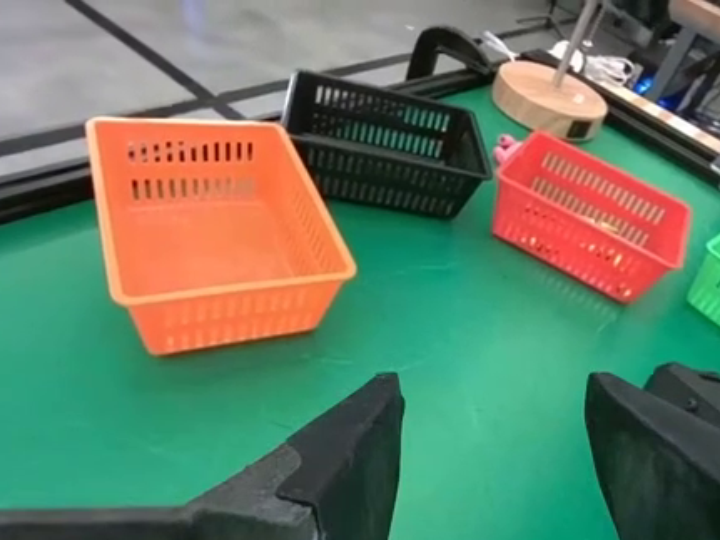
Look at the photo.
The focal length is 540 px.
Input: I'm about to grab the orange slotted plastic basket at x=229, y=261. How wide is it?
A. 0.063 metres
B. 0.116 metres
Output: B. 0.116 metres
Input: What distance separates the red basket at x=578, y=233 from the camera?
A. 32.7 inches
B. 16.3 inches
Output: B. 16.3 inches
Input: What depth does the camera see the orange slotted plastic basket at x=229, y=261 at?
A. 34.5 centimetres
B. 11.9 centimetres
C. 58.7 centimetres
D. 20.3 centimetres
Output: A. 34.5 centimetres
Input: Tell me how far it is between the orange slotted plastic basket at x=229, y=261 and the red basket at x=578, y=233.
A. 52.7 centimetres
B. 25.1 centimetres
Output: B. 25.1 centimetres
